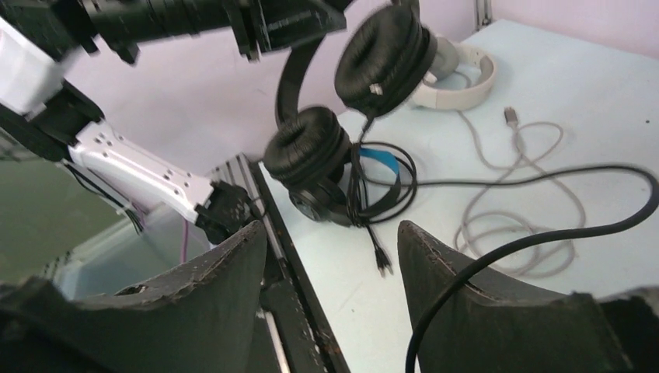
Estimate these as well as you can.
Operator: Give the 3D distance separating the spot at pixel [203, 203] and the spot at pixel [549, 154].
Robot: 543 millimetres
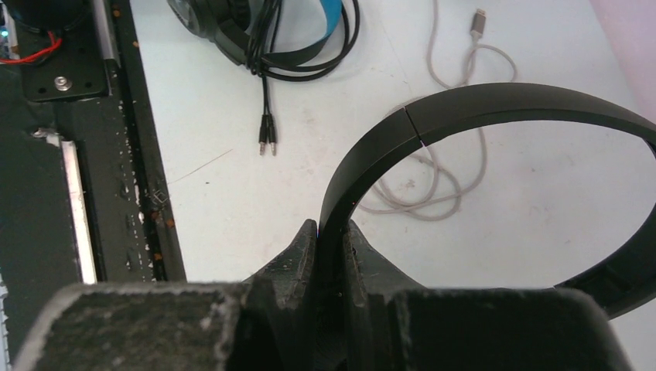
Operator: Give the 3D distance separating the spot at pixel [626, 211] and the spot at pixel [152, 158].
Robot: 632 millimetres
